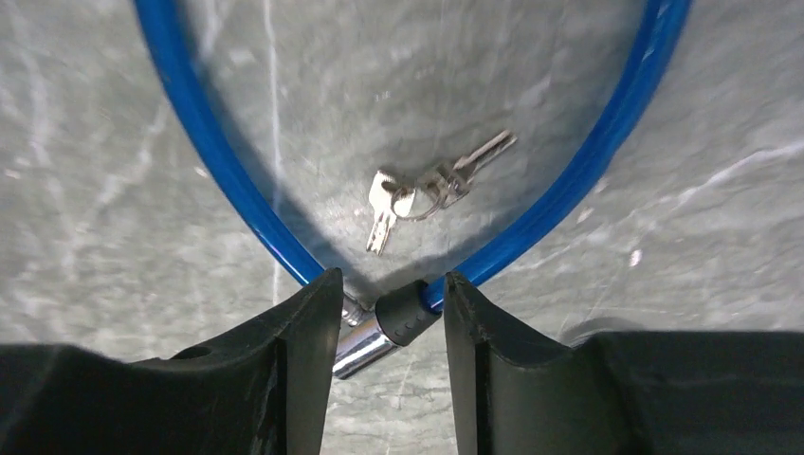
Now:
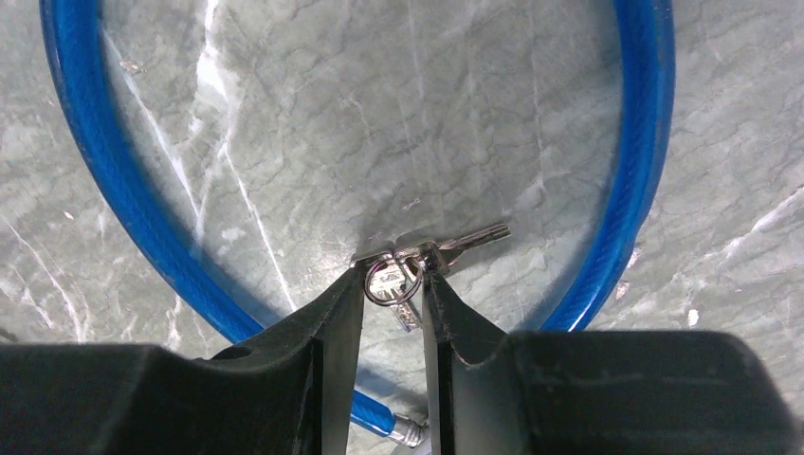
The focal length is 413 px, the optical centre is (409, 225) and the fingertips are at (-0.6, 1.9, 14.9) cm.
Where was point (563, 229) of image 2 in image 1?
[553, 137]
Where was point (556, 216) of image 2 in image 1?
[550, 121]
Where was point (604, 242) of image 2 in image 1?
[586, 157]
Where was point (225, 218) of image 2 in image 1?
[239, 36]
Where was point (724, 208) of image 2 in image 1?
[692, 154]
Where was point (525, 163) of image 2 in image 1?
[539, 59]
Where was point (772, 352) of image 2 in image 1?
[688, 308]
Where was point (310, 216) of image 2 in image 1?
[325, 58]
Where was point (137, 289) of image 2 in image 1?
[118, 91]
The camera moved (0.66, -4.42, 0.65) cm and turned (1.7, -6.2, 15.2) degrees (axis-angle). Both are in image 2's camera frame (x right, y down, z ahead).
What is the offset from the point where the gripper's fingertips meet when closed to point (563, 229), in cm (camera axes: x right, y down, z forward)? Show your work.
In image 1: (553, 137)
Lens distortion: small
With the camera's turn undone = (553, 137) rotated by (-1.7, 6.2, -15.2) degrees = (575, 104)
Shift in y = 104 - 229 = -125 px
Pixels from centre = 104 - 225 = -121 px
Depth = (focal length * move down - pixels from centre * move ahead) / shift = (413 * (-4.42) - (-121) * 0.65) / (-125) = (-1825.46 - (-78.65)) / (-125) = -1746.81 / (-125) = 14.0 cm
Right of the camera = (x - centre x) * depth / focal length = (563 - 409) * 14.0 / 413 = 5.2 cm
Down from the camera = (y - centre y) * depth / focal length = (229 - 225) * 14.0 / 413 = 0.1 cm
From the fingertips = (right, down, depth) - fingertips = (5.2, 0.1, 14.0) - (-0.6, 1.9, 14.9) = (5.8, -1.8, -0.9) cm
Would closing now pinch that exact spot? no
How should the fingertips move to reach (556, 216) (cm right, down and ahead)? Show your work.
In image 1: (550, 121)
Lens distortion: small
With the camera's turn undone = (550, 121) rotated by (-1.7, 6.2, -15.2) degrees = (568, 90)
Shift in y = 90 - 216 = -126 px
Pixels from centre = 90 - 225 = -135 px
Depth = (focal length * move down - pixels from centre * move ahead) / shift = (413 * (-4.42) - (-135) * 0.65) / (-126) = (-1825.46 - (-87.75)) / (-126) = -1737.71 / (-126) = 13.8 cm
Right of the camera = (x - centre x) * depth / focal length = (556 - 409) * 13.8 / 413 = 4.9 cm
Down from the camera = (y - centre y) * depth / focal length = (216 - 225) * 13.8 / 413 = -0.3 cm
From the fingertips = (right, down, depth) - fingertips = (4.9, -0.3, 13.8) - (-0.6, 1.9, 14.9) = (5.5, -2.2, -1.1) cm
Would closing now pinch that exact spot? no
